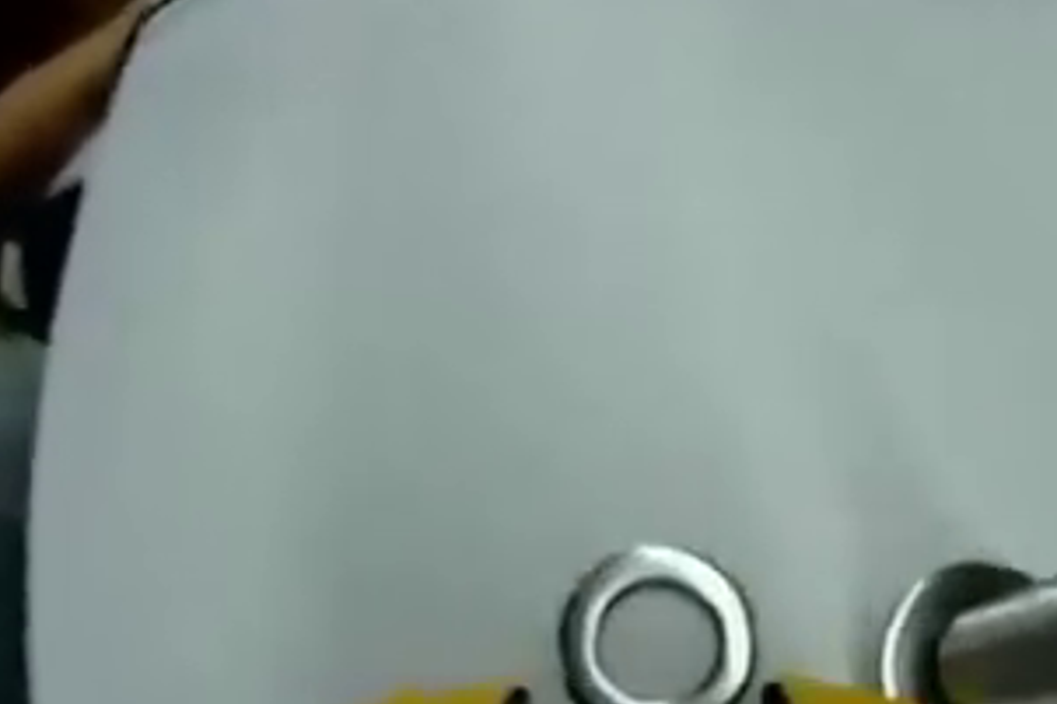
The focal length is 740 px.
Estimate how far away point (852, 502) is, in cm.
13.7
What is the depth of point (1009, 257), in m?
0.158
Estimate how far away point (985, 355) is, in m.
0.148
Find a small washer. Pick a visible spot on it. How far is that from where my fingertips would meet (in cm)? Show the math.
Where the fingertips would meet: at (636, 699), depth ≈ 12.5 cm
Small washer: at (649, 565), depth ≈ 13.4 cm
Ahead = object depth - fingertip depth = 13.4 - 12.5 = 0.9 cm
Right of the fingertips ≈ 0.2 cm
Down from the fingertips ≈ -2.4 cm
Straight-line distance = √(ahead² + right² + down²) = √(0.9² + 0.2² + (-2.4)²) = 2.6 cm
